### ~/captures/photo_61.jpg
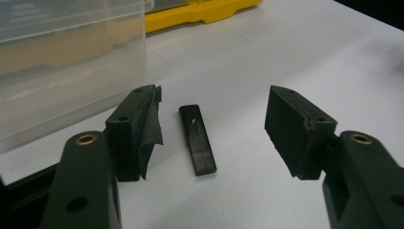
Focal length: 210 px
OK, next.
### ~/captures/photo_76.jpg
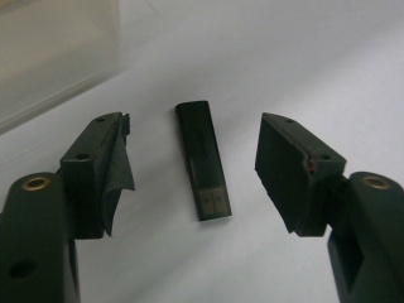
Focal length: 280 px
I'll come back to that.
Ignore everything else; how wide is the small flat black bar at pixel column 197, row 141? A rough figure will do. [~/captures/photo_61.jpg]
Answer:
Approximately 17 mm
